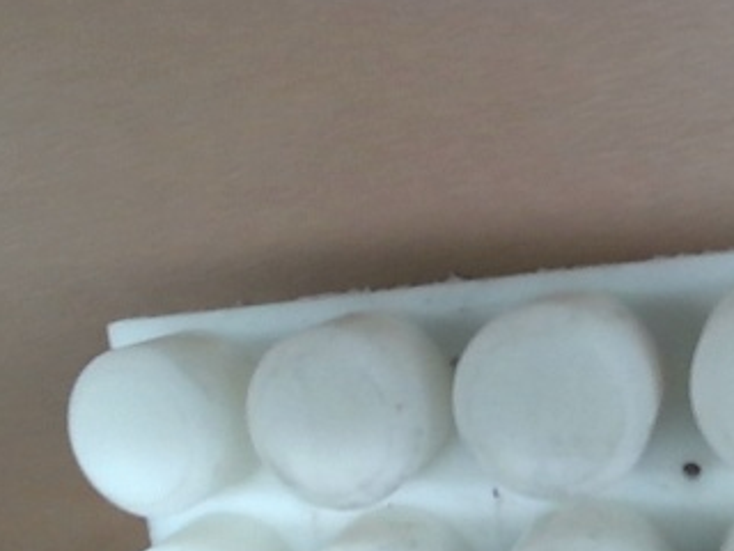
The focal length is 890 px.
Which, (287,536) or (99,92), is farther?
(99,92)

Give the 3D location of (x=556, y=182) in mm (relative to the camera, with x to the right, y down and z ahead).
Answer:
(29, -14, 133)

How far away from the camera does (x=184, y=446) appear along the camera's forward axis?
13.3 centimetres

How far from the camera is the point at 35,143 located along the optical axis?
0.553ft

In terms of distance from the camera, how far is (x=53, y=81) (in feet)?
0.543

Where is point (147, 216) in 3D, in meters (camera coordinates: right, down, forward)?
(-0.037, -0.010, 0.161)

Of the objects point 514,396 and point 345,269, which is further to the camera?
point 345,269

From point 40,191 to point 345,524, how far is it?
8.3 cm

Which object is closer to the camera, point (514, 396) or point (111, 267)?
point (514, 396)

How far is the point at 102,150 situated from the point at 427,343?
0.238 ft

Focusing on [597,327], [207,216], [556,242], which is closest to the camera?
[597,327]

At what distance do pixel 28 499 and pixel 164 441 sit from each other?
6.0cm

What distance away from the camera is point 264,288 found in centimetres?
15.4

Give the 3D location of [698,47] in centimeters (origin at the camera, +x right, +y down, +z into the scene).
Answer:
(4.7, -3.2, 12.3)

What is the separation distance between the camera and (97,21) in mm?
161

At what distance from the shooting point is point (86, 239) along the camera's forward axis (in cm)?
16.7

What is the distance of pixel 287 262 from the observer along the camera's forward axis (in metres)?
0.152

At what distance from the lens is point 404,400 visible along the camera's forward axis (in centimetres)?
11.9

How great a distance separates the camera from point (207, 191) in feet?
0.514

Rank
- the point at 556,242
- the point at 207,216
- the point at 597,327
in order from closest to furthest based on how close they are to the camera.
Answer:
the point at 597,327
the point at 556,242
the point at 207,216

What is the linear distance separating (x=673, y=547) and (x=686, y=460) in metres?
0.013

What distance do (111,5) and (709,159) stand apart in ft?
0.332

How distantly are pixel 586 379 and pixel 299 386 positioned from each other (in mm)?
40
